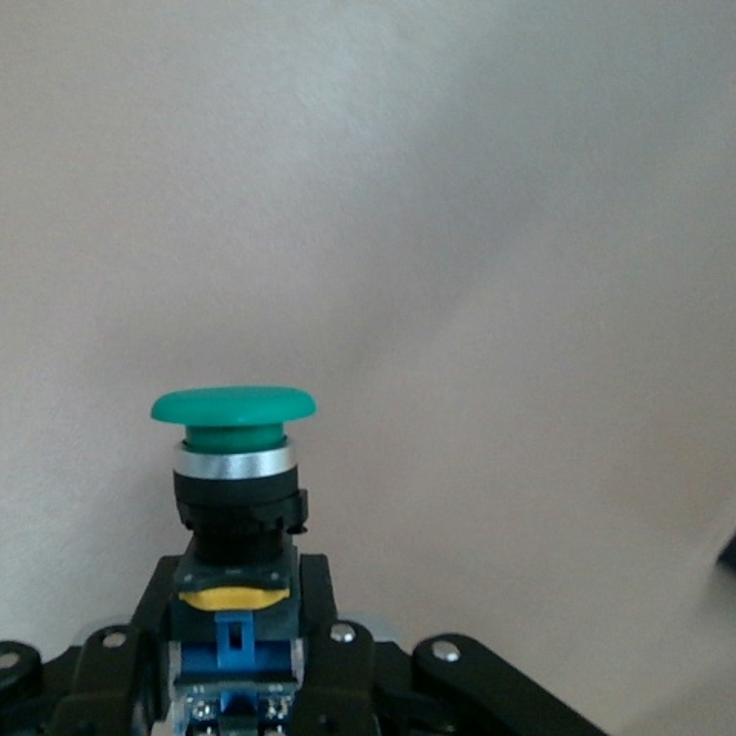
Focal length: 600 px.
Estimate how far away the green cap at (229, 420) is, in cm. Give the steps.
Real span ≈ 2.9 cm
Edges: (161, 420), (292, 420)
Span in pixels = 292 - 161 = 131 px
Distance = focal length * real span / span in pixels = 600 * 2.9 / 131 = 13.3 cm
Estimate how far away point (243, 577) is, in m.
0.123
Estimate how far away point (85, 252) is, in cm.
27.3
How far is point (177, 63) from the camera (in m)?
0.257
